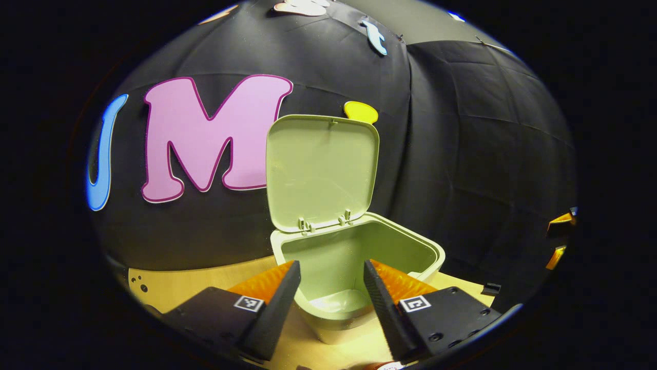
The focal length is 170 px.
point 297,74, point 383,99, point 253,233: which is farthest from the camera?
point 383,99

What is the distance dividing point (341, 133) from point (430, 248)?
0.249m

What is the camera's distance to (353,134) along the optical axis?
26.3 cm

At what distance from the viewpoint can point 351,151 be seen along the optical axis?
0.271 meters

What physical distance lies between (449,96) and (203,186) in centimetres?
105.1

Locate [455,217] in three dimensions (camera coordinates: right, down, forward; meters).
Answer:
(0.573, 0.139, 0.581)

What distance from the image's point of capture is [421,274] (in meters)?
0.150

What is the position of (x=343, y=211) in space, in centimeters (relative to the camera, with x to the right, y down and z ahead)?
(2.6, 4.5, 29.7)

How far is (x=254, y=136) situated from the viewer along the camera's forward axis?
1.026 feet

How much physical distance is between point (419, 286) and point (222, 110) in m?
0.425

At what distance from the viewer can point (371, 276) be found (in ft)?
0.354

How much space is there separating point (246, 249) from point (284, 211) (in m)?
0.286

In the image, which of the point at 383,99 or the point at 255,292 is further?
the point at 383,99

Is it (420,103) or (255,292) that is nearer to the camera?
(255,292)

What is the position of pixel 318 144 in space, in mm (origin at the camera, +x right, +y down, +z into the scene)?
(-17, -79, 239)

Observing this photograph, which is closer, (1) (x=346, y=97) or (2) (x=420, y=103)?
(1) (x=346, y=97)

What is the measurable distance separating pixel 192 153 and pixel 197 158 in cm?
1.6

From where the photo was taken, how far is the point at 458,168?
0.573 meters

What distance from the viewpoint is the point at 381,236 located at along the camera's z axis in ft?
0.943

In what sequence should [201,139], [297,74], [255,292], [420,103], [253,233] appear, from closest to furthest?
[255,292] < [201,139] < [297,74] < [253,233] < [420,103]

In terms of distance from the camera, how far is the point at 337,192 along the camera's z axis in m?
0.281

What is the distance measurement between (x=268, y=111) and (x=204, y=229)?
1.156 feet

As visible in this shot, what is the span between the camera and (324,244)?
0.944 ft
